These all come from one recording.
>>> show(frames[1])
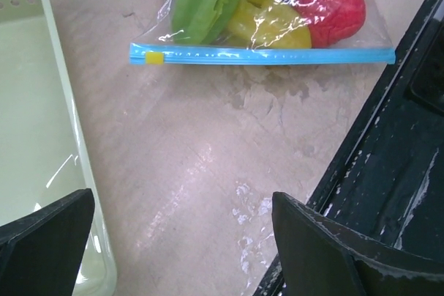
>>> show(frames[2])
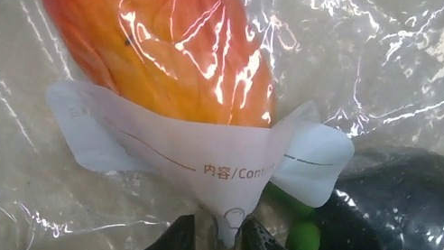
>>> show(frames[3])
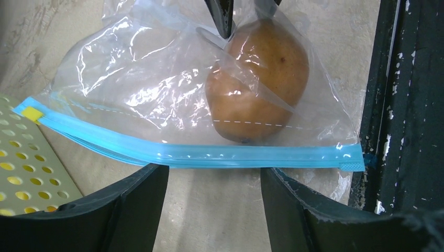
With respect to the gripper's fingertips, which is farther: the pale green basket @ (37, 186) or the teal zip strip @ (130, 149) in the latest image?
pale green basket
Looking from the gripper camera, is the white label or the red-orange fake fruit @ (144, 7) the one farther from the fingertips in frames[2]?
red-orange fake fruit
